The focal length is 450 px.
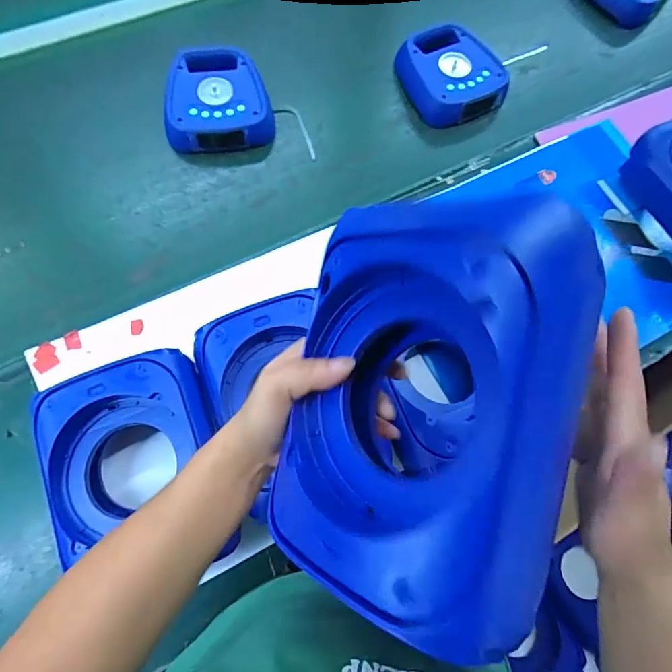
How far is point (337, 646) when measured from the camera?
270 millimetres

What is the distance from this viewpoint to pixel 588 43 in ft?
2.589

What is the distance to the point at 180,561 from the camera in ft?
0.956

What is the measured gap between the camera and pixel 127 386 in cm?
46.1

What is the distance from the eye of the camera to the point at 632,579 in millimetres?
241

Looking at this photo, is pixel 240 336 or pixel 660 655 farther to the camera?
pixel 240 336

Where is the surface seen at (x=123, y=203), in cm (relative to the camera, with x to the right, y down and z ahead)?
(-30.1, -18.7, 63.5)

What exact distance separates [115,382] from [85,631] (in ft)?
0.808

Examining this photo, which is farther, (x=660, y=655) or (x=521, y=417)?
(x=660, y=655)

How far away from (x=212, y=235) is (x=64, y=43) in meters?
0.400

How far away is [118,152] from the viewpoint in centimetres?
67.6

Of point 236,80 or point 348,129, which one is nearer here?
point 236,80

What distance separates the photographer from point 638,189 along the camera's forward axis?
66.5 cm

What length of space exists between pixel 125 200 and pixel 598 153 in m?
0.716

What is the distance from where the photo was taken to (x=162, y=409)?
0.472 metres

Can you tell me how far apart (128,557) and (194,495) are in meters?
0.053

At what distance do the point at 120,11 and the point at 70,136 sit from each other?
0.248m

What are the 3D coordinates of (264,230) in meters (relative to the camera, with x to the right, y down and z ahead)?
(-0.106, -0.157, 0.667)

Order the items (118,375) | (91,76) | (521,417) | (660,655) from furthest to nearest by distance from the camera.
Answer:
(91,76)
(118,375)
(660,655)
(521,417)

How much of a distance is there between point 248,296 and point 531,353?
469mm

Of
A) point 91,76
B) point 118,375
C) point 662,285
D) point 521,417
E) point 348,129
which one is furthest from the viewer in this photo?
point 348,129

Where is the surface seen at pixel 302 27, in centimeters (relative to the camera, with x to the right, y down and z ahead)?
(-6.1, -56.3, 82.0)

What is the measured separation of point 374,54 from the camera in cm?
83.2
